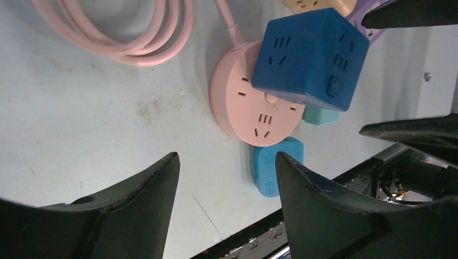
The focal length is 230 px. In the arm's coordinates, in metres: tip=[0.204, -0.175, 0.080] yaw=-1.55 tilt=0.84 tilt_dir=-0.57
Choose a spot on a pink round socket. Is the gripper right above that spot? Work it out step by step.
Pink round socket: at (256, 117)
Going straight down, the gripper lands at: (184, 134)
Offset right in the image ~ 0.059 m
Offset up in the image ~ 0.015 m
Image right, in the arm's axes = (cos(yaw), sin(yaw)) = (cos(-1.55), sin(-1.55)) = (0.021, -1.000)
Image up, in the arm's axes = (-sin(yaw), cos(yaw)) = (1.000, 0.021)
Move = offset right * image right + offset up * image up = 0.059 * (0.021, -1.000) + 0.015 * (1.000, 0.021) = (0.016, -0.059) m
Goal = tip + move = (0.204, -0.175) + (0.016, -0.059) = (0.220, -0.234) m
Distance to move = sqrt(0.016**2 + (-0.059)**2) = 0.061 m
Lined up (within 0.02 m)? 0.061 >= 0.02, so no
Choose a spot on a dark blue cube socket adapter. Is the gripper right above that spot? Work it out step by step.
Dark blue cube socket adapter: at (314, 48)
Going straight down, the gripper lands at: (184, 134)
Offset right in the image ~ 0.057 m
Offset up in the image ~ 0.069 m
Image right, in the arm's axes = (cos(yaw), sin(yaw)) = (cos(-1.55), sin(-1.55)) = (0.021, -1.000)
Image up, in the arm's axes = (-sin(yaw), cos(yaw)) = (1.000, 0.021)
Move = offset right * image right + offset up * image up = 0.057 * (0.021, -1.000) + 0.069 * (1.000, 0.021) = (0.070, -0.056) m
Goal = tip + move = (0.204, -0.175) + (0.070, -0.056) = (0.274, -0.231) m
Distance to move = sqrt(0.070**2 + (-0.056)**2) = 0.090 m
Lined up (within 0.02 m)? 0.090 >= 0.02, so no
